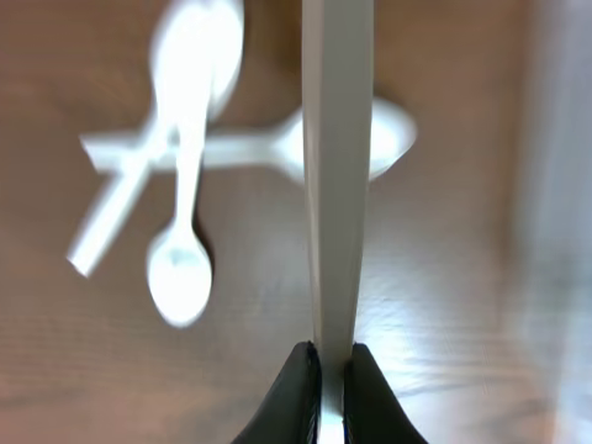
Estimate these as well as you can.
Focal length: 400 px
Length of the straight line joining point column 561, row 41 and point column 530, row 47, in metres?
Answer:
0.015 metres
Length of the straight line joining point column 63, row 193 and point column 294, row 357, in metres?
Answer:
0.199 metres
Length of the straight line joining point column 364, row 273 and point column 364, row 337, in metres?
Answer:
0.043 metres
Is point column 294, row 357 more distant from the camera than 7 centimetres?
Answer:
yes
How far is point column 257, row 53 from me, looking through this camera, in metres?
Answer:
0.198 metres
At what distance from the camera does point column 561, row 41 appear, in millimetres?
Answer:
182 millimetres
